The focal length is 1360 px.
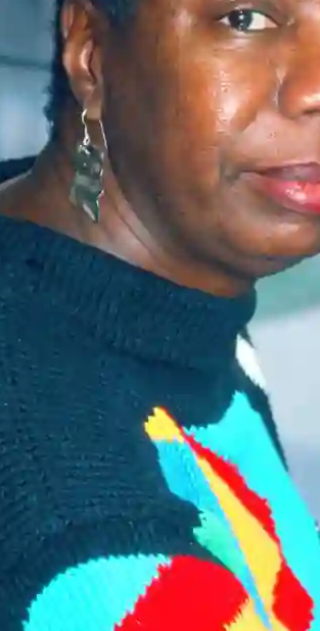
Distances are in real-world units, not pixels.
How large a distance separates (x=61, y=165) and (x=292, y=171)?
0.54 feet

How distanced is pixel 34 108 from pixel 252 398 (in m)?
1.14

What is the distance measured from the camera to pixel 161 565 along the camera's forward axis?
626mm

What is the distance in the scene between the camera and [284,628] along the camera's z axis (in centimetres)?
82

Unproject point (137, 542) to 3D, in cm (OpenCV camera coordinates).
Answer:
(-1, 10, 63)

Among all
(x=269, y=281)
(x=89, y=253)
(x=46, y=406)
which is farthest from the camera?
(x=269, y=281)

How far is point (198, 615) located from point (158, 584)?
0.02m

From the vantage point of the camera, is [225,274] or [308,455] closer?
[225,274]

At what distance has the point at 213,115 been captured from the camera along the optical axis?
784 millimetres

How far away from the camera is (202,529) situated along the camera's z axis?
0.72 meters

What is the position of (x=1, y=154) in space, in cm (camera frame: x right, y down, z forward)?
(-26, -26, 222)

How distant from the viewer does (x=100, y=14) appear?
0.82 meters

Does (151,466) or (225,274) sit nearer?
(151,466)

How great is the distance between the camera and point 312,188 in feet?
2.61

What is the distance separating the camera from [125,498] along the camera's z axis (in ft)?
2.14

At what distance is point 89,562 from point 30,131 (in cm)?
164

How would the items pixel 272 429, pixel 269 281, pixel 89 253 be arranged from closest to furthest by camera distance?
pixel 89 253 → pixel 272 429 → pixel 269 281

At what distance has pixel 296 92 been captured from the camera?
0.78 m

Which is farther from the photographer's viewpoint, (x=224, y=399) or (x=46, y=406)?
(x=224, y=399)

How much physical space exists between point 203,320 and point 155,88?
153 millimetres

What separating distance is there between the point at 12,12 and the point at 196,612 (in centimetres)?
170

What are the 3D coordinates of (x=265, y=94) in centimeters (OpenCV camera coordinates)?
(6, -13, 78)

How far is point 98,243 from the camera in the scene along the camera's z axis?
870mm
